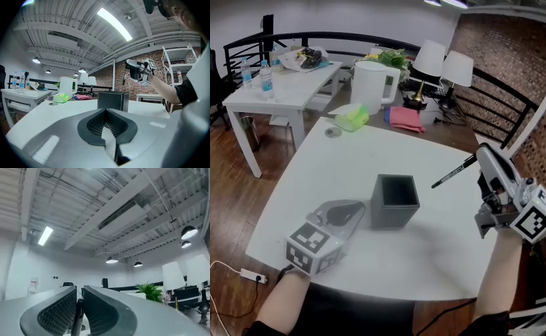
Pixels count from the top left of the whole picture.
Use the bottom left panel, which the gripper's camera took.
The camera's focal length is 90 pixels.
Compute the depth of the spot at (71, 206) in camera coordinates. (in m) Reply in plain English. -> The spot at (71, 206) sits about 2.16 metres away.
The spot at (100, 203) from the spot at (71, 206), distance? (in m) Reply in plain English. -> They're about 0.80 metres apart.
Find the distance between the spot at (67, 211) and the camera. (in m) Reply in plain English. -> It's about 2.27 metres away.
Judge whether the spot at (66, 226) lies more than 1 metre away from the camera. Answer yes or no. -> yes
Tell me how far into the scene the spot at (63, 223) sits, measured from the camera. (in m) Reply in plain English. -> Somewhere near 2.69 metres.
